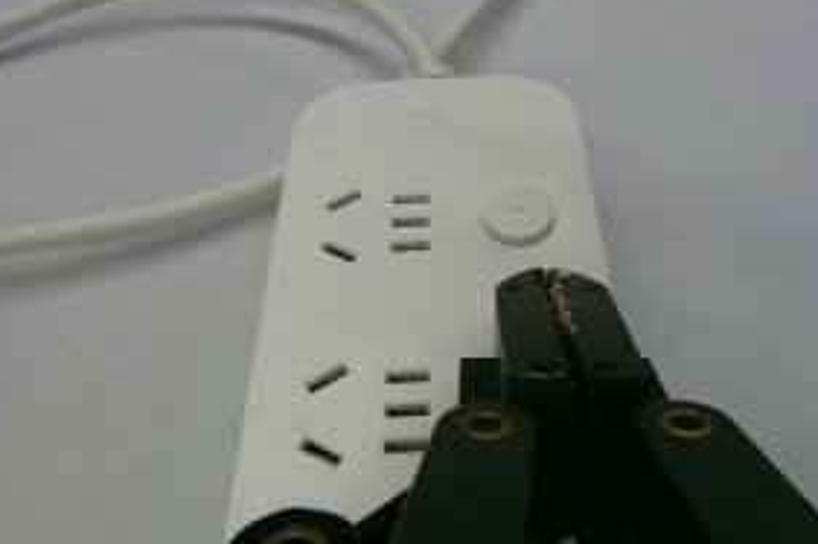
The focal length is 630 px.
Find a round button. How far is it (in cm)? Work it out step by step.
Pixel: (522, 216)
Opposite edges: (484, 215), (554, 215)
Span in pixels = 554 - 484 = 70 px
Real span: about 1.3 cm
Depth = focal length * real span / span in pixels = 630 * 1.3 / 70 = 11.7 cm
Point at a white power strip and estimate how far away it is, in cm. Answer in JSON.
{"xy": [417, 286], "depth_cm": 11.5}
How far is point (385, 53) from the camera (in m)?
0.206
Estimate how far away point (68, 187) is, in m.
0.175
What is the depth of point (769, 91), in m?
0.192
